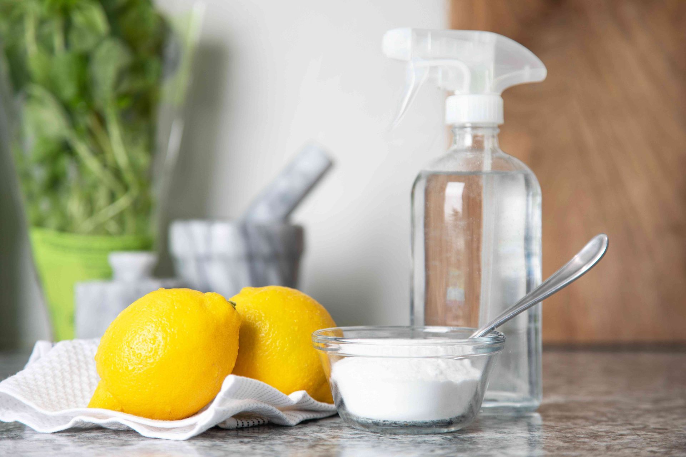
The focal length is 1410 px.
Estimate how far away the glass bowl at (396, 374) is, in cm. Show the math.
Edge pixels: (312, 340), (504, 340)
Actual size ≈ 9.8 cm
Apparent size = 504 − 312 = 192 px
Depth = focal length × actual size ÷ apparent size = 1410 × 9.8 ÷ 192 = 72.0 cm
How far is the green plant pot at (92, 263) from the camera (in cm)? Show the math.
Edge pixels: (31, 245), (151, 245)
Actual size ≈ 9.4 cm
Apparent size = 151 − 31 = 120 px
Depth = focal length × actual size ÷ apparent size = 1410 × 9.4 ÷ 120 = 110.5 cm
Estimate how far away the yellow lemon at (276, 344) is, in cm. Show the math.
Edge pixels: (281, 286), (282, 393)
Actual size ≈ 5.8 cm
Apparent size = √((282 − 281)² + (393 − 286)²) = 107 px
Depth = focal length × actual size ÷ apparent size = 1410 × 5.8 ÷ 107 = 76.4 cm
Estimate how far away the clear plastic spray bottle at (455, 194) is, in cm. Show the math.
Edge pixels: (483, 31), (483, 409)
Actual size ≈ 21.2 cm
Apparent size = 409 − 31 = 378 px
Depth = focal length × actual size ÷ apparent size = 1410 × 21.2 ÷ 378 = 79.1 cm
